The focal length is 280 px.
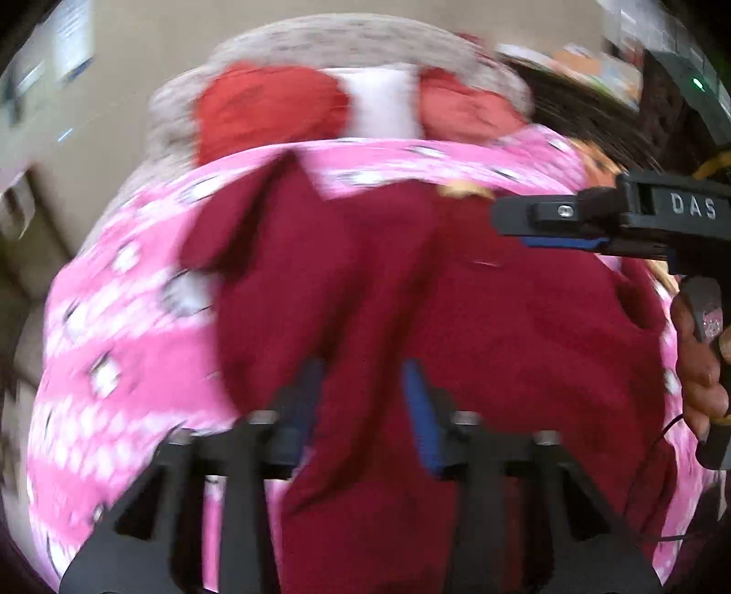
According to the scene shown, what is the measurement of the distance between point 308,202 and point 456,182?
0.515 feet

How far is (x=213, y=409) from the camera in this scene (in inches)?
7.05

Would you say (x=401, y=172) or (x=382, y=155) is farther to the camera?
(x=382, y=155)

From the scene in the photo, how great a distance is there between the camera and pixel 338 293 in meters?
0.200

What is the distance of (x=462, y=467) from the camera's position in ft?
0.220

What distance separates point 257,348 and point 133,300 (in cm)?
16.4

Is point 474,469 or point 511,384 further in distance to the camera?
point 511,384

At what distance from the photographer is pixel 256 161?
1.012 feet

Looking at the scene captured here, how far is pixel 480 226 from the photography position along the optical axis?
250mm

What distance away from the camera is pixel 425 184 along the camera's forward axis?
0.872ft

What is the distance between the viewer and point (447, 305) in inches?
8.55

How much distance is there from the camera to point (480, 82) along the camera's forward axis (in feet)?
2.400

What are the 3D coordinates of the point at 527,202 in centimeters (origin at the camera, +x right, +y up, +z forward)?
(7.4, 4.4, 10.5)

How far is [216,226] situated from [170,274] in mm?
81

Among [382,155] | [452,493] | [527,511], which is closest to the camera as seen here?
[527,511]

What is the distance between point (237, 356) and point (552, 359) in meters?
0.249

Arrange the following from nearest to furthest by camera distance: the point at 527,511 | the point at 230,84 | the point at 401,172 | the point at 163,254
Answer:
the point at 527,511 → the point at 163,254 → the point at 401,172 → the point at 230,84

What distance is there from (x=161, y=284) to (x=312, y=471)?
0.715 feet

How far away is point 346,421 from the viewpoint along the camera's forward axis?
164 mm

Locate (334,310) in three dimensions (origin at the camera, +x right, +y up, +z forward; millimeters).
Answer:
(-19, -8, 195)

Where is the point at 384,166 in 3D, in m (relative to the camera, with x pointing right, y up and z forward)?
(0.028, 0.166, 0.323)

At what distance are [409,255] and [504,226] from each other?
0.122 m

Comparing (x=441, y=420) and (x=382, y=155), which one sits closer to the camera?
(x=441, y=420)
